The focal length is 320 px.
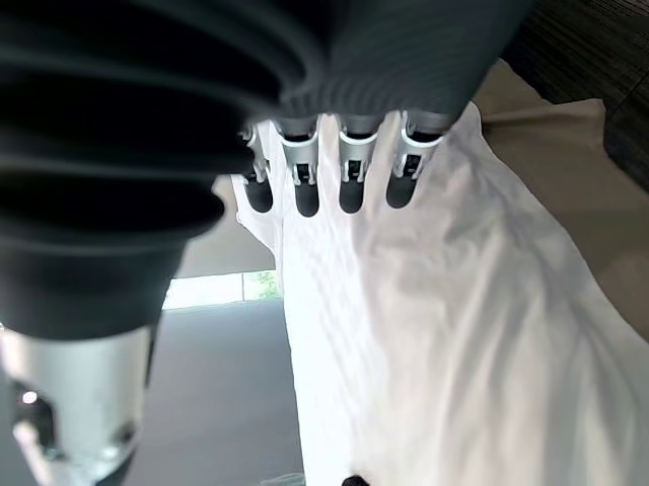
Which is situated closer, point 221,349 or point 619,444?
point 619,444

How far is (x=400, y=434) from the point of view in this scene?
27.0 cm

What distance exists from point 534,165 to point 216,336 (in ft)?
3.415

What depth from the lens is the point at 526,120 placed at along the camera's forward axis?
0.395 m

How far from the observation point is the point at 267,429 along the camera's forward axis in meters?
1.021

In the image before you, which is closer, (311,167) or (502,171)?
(311,167)

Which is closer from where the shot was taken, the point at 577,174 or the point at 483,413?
the point at 483,413

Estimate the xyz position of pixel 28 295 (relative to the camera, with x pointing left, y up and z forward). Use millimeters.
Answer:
(53, -7, 61)

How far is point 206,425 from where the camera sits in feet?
3.337

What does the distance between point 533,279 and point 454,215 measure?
9.0 centimetres

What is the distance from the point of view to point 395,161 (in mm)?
137

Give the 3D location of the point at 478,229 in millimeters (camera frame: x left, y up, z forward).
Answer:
(-161, 28, 306)

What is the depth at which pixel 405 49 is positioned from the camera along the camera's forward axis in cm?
6.5

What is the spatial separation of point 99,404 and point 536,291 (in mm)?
302

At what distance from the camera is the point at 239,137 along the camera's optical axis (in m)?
0.068

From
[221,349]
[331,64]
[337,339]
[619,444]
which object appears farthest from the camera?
[221,349]

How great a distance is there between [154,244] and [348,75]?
0.179 ft

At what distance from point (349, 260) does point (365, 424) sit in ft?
0.548

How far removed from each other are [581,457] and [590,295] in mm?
142

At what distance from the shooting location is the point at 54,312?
0.063 meters

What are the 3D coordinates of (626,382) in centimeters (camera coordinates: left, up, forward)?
(-23.0, -9.0, 22.9)

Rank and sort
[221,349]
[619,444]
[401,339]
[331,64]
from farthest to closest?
[221,349], [401,339], [619,444], [331,64]

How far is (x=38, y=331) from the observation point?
0.068m
